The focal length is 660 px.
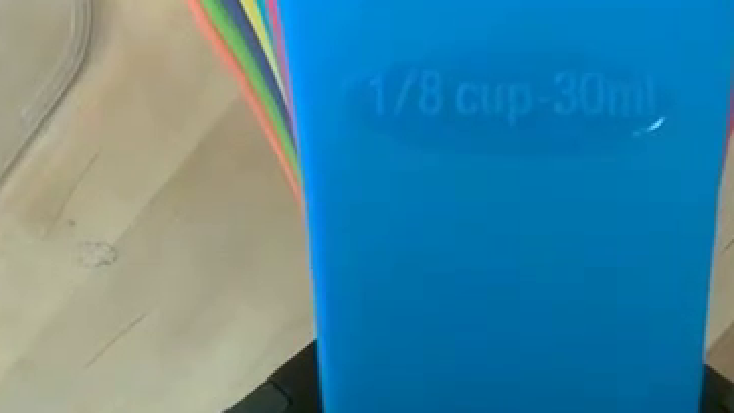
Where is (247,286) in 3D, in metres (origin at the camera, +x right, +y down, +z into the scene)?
(-0.030, 0.021, 0.171)

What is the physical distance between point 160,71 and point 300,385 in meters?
0.113

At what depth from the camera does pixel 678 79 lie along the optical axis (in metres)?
0.048

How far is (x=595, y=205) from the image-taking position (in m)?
0.051

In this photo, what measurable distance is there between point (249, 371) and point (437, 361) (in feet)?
0.423

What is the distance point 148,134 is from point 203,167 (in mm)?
15

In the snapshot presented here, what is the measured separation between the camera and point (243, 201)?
16.8cm

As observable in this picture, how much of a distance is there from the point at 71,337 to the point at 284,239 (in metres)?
0.061

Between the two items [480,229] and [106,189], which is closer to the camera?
[480,229]

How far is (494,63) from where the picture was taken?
0.049m

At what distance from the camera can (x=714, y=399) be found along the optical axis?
0.068 m

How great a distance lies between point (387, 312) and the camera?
0.179 feet

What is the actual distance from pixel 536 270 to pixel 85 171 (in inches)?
5.69

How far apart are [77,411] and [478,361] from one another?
15.6 cm

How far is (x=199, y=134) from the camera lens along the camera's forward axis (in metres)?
0.167

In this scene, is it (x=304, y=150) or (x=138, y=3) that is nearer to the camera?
(x=304, y=150)

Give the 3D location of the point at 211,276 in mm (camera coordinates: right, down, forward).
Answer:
(-39, 18, 172)

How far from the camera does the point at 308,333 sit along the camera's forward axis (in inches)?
6.79

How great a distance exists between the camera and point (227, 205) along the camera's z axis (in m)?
0.169

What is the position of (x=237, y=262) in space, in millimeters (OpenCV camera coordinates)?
(-33, 14, 171)

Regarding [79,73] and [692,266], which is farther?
[79,73]
